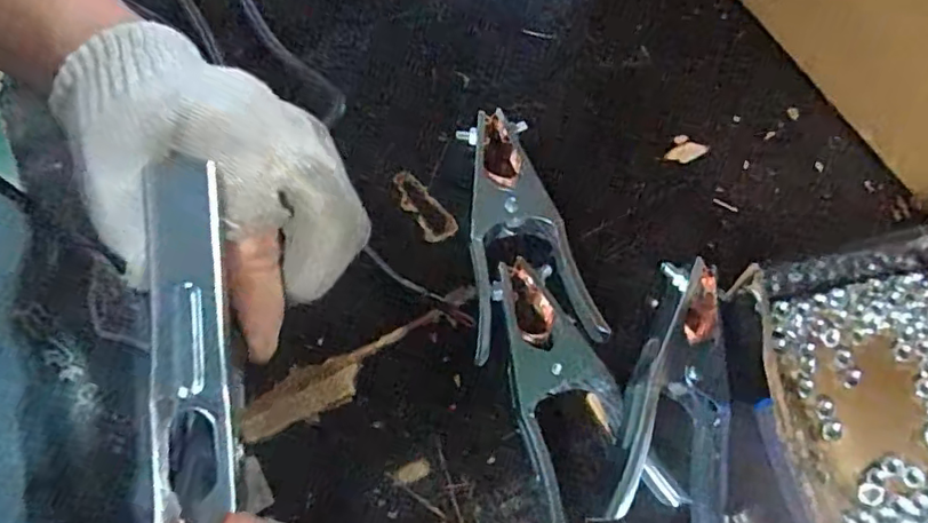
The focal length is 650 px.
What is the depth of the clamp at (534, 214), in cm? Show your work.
Edge pixels: (481, 111), (606, 340)
Real span: about 16.6 cm
Apparent span = sqrt((606 - 481)^2 + (340 - 111)^2) = 261 px
Distance = focal length * real span / apparent span = 650 * 16.6 / 261 = 41.3 cm
